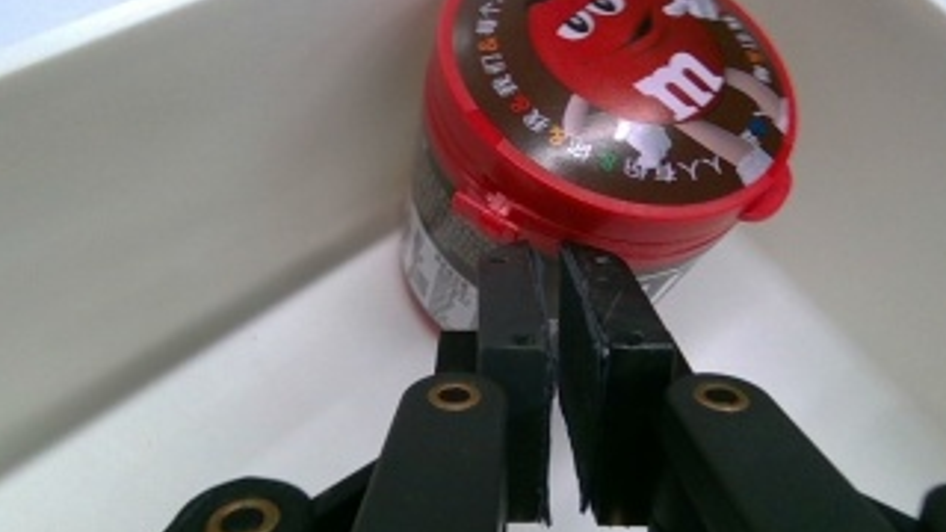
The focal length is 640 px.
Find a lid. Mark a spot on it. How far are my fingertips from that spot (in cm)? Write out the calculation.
Where the fingertips would meet: pixel (540, 323), depth ~ 11.2 cm
Lid: pixel (613, 81), depth ~ 12.6 cm
Ahead = object depth - fingertip depth = 12.6 - 11.2 = 1.4 cm
Right of the fingertips ~ 1.6 cm
Down from the fingertips ~ -4.7 cm
Straight-line distance = sqrt(ahead**2 + right**2 + down**2) = sqrt(1.4**2 + 1.6**2 + (-4.7)**2) = 5.2 cm
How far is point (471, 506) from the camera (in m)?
0.057
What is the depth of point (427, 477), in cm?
6.0
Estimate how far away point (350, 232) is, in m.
0.174
